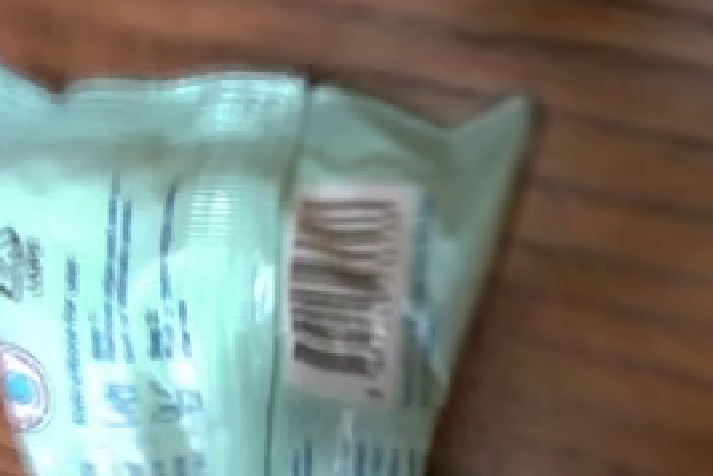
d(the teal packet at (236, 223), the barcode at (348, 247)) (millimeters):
16
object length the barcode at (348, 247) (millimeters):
31
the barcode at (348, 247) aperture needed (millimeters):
17
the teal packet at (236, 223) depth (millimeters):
123
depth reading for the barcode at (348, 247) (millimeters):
124
